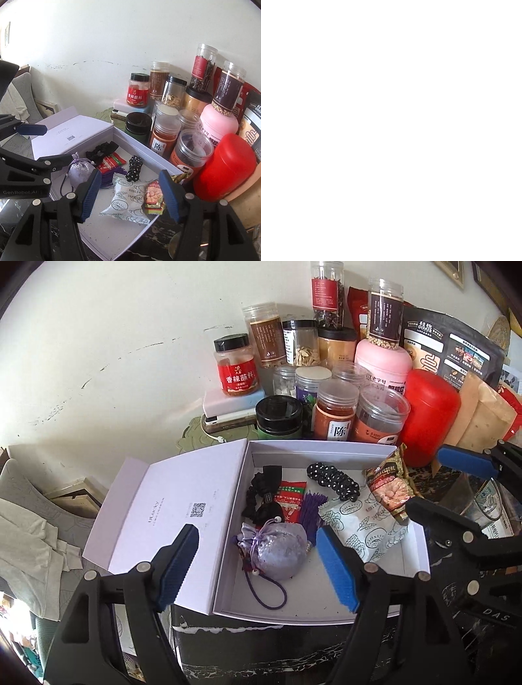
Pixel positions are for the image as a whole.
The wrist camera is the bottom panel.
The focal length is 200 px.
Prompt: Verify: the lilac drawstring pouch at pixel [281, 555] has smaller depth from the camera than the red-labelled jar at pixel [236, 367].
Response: yes

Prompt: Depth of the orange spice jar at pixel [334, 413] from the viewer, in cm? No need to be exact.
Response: 25 cm

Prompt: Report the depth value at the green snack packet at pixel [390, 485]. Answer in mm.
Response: 212 mm

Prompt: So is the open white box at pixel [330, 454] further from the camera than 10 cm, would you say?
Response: yes

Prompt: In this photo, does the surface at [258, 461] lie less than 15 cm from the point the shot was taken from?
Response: no

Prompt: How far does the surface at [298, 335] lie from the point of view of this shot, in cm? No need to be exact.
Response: 27 cm

